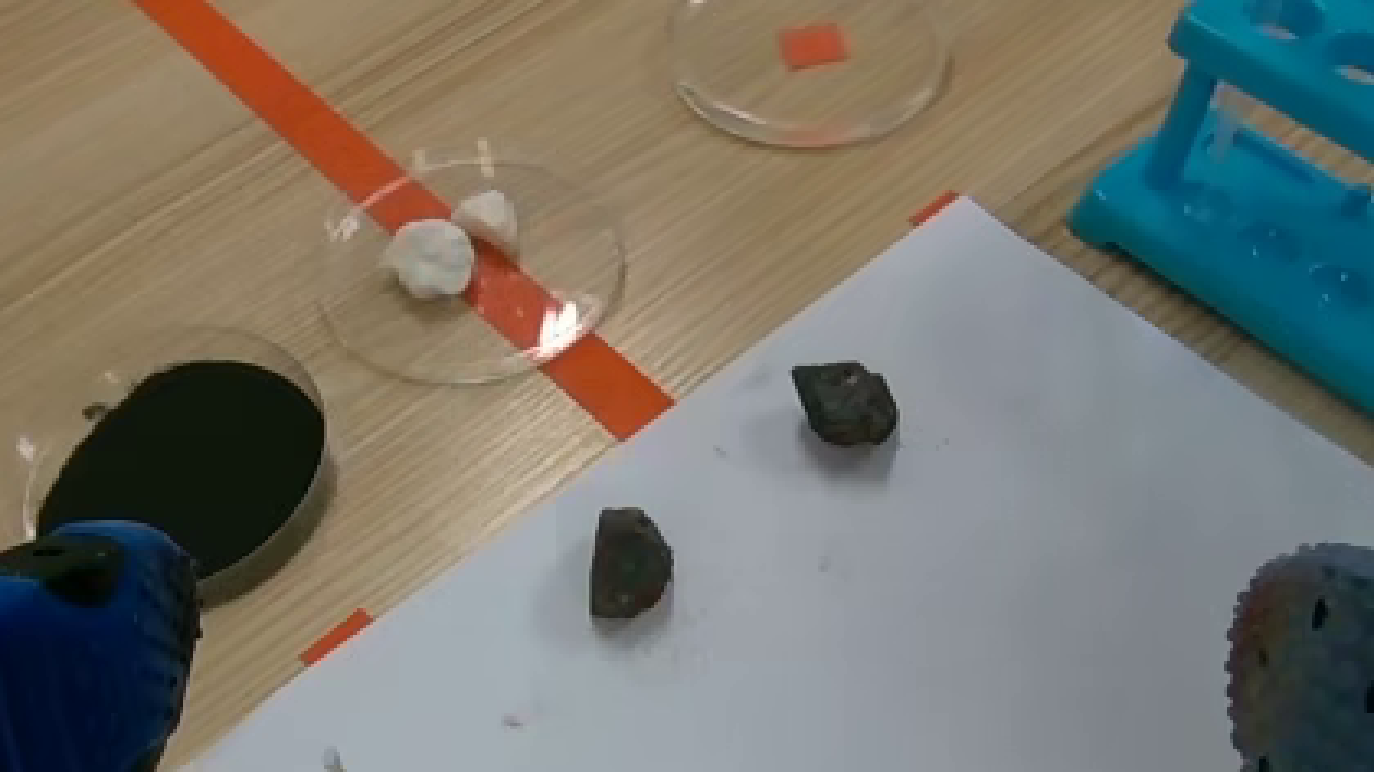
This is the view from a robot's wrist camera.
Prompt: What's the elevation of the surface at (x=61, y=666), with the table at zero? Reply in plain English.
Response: It's 7.8 inches up.

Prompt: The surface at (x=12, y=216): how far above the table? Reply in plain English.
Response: Its height is 0.0 inches.

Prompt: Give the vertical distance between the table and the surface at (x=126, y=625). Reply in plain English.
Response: It's 7.6 inches up.

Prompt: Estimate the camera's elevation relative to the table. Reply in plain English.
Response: The camera is at 11.1 inches.

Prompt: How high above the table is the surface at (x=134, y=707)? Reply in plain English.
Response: It's 7.3 inches up.

